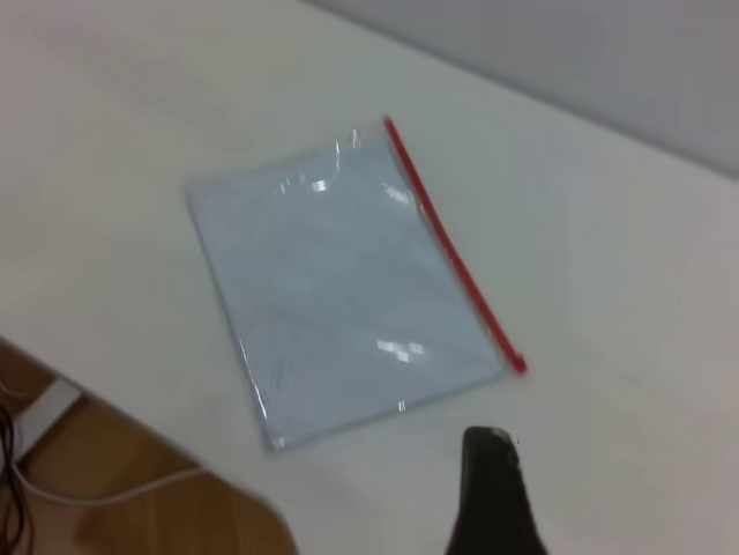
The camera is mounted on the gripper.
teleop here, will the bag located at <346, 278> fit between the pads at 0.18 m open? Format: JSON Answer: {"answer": false}
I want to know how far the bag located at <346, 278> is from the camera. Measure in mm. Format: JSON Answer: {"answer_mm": 660}
